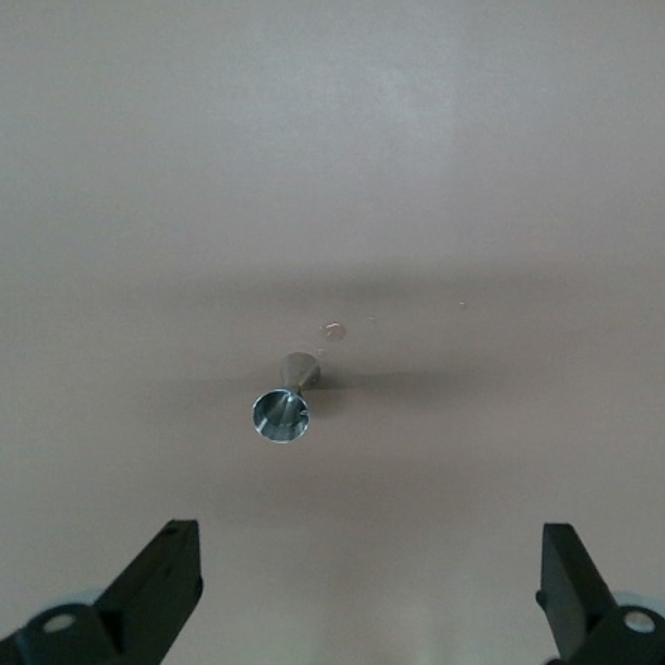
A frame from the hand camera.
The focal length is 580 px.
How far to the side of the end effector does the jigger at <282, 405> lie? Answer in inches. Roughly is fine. 4 inches left.
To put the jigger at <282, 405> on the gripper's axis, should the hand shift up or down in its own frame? Down.
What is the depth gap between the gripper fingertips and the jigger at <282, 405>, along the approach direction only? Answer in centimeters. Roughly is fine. 33 centimeters.
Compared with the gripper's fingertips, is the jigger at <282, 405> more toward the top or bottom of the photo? Top.
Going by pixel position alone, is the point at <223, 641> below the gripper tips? Yes.
